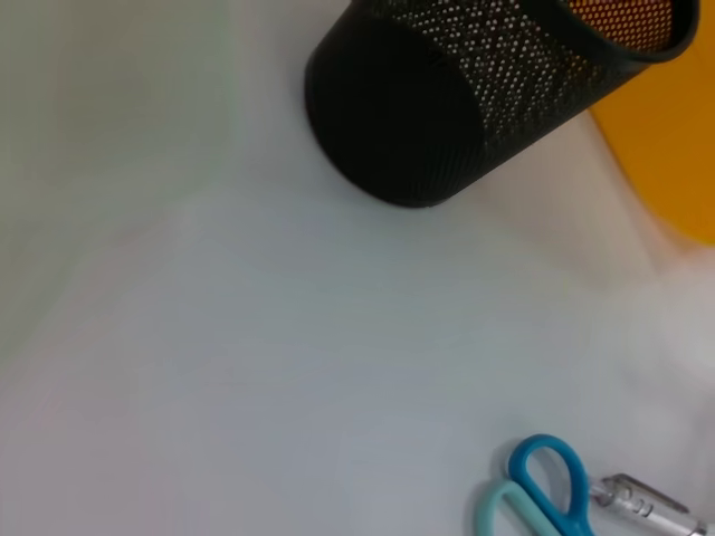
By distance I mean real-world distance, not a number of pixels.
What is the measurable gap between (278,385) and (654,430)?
0.17m

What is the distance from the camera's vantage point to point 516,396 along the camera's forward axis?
0.849 ft

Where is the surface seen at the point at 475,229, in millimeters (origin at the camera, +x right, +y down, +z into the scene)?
(51, -17, 274)

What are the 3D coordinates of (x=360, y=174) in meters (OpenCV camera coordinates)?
(0.004, -0.035, 0.245)

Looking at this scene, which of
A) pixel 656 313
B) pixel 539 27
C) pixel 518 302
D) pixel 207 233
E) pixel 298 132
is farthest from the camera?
pixel 656 313

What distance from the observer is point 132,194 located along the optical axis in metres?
0.21

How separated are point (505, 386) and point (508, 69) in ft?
0.40

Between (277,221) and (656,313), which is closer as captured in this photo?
(277,221)

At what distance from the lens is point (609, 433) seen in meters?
0.28

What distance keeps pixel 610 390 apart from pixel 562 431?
0.04m

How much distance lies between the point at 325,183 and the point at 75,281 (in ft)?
0.30

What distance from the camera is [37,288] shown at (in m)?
0.19

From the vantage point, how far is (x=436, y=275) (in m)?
0.26

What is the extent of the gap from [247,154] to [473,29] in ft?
0.29

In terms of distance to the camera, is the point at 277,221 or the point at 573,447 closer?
the point at 277,221

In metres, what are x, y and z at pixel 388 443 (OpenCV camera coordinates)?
(0.013, 0.057, 0.226)

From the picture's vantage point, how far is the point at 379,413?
8.95 inches

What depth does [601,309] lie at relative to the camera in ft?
0.97

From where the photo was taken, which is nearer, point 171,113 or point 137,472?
point 137,472

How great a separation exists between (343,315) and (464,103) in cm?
8.0

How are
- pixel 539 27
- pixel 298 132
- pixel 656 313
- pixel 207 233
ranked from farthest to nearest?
pixel 656 313, pixel 298 132, pixel 207 233, pixel 539 27

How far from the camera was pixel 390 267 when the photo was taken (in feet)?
0.81

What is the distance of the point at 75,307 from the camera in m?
0.19
